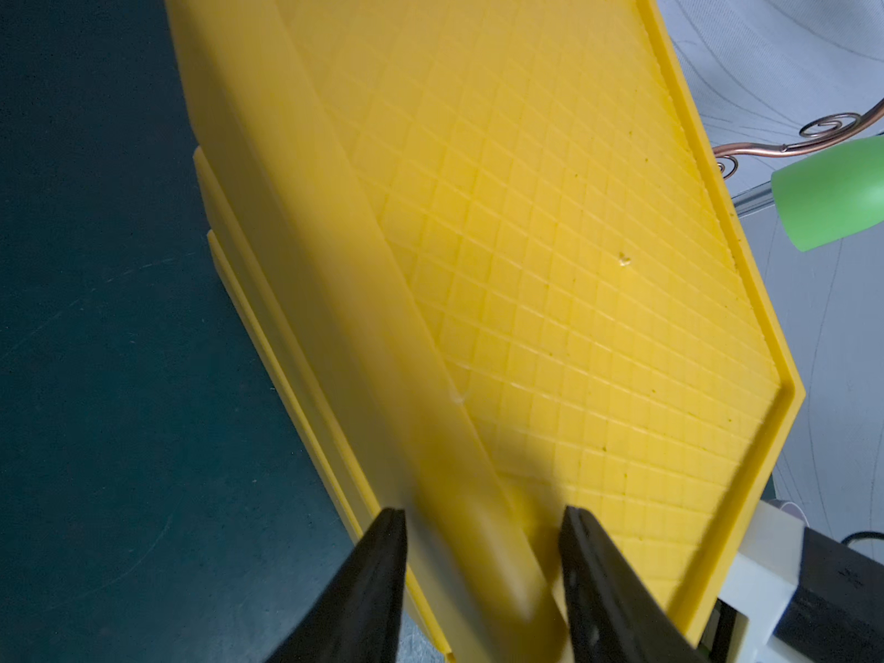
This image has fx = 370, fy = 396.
Q1. Before grasping the yellow box located at x=482, y=254, what lateral and vertical alignment move is needed, in cm?
A1. 0.2 centimeters to the left and 6.0 centimeters up should do it.

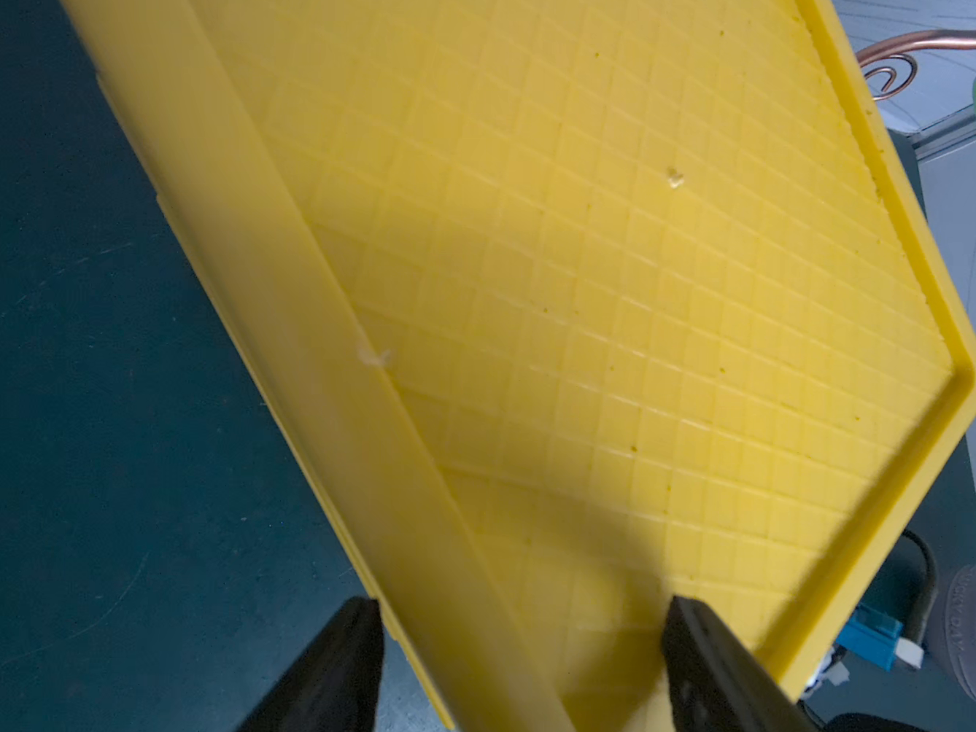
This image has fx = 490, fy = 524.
Q2. Before grasping the yellow box located at x=535, y=196, what lateral and vertical alignment move is needed, in cm?
A2. 0.1 centimeters to the right and 7.0 centimeters up should do it.

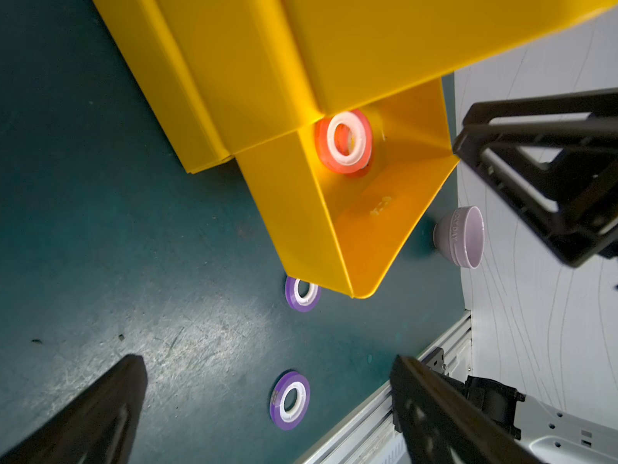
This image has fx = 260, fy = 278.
Q3. Before grasping the yellow box located at x=321, y=210, what lateral and vertical alignment move is needed, in cm?
A3. 2.5 centimeters to the right and 3.5 centimeters up should do it.

